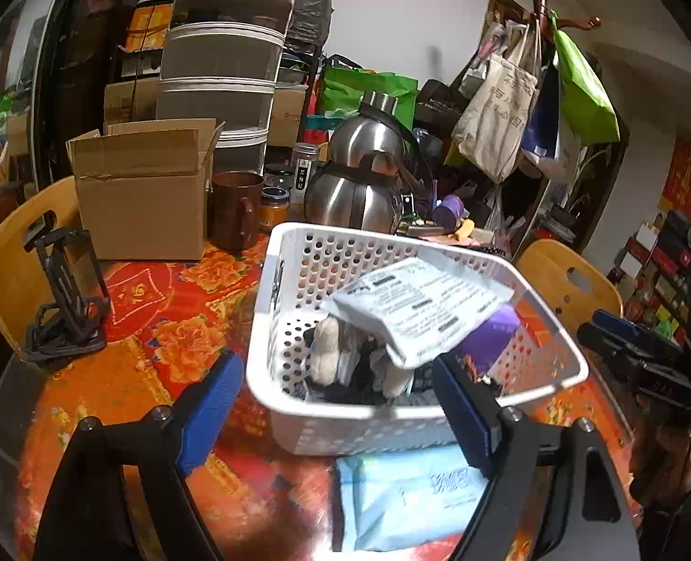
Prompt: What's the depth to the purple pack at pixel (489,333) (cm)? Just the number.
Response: 25.7

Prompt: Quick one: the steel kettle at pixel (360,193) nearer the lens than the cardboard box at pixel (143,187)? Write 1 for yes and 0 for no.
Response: 0

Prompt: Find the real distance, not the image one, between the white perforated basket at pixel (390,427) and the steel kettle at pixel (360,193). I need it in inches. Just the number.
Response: 13.2

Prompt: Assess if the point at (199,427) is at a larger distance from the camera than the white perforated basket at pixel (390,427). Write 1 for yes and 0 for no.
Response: 0

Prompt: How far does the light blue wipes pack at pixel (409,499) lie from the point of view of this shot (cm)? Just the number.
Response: 16.7

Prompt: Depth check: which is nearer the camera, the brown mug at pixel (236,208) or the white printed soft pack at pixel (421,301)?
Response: white printed soft pack

